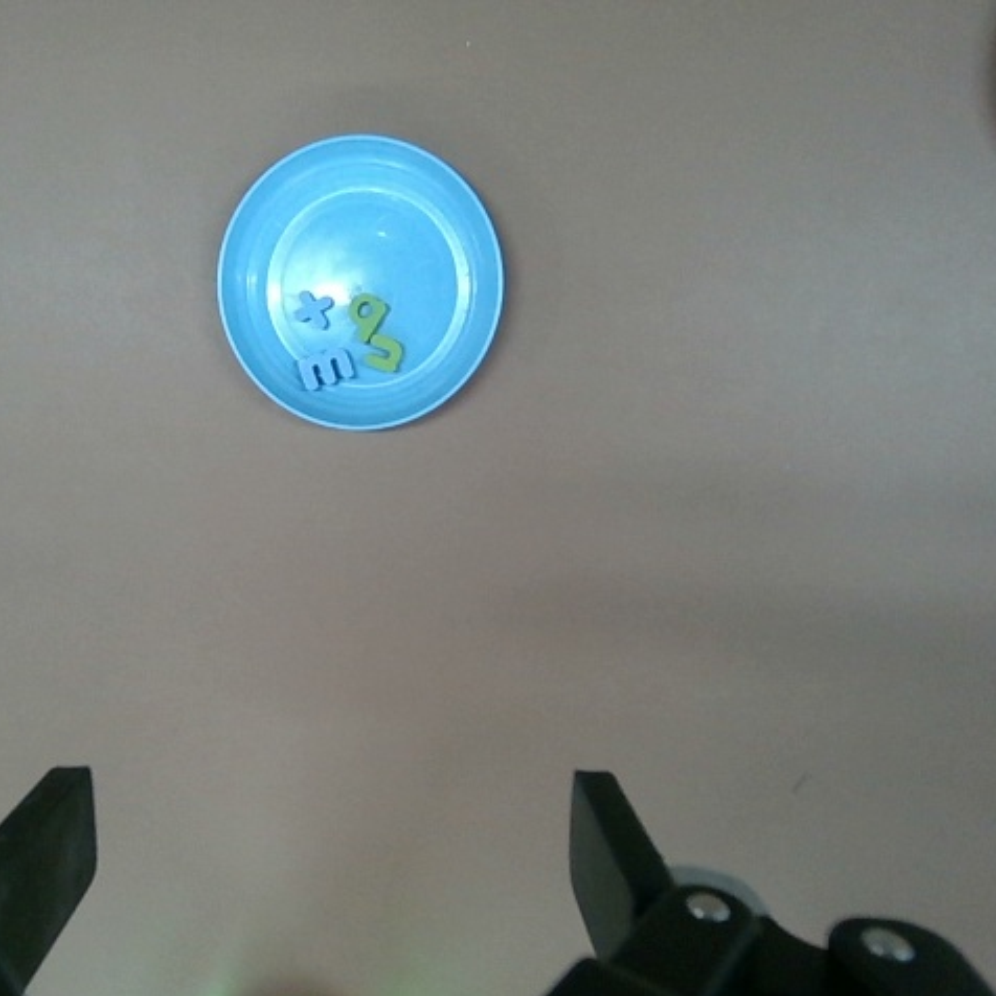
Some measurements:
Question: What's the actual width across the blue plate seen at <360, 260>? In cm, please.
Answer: I'd put it at 19.9 centimetres.

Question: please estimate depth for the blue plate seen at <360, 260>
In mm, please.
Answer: Its depth is about 576 millimetres.

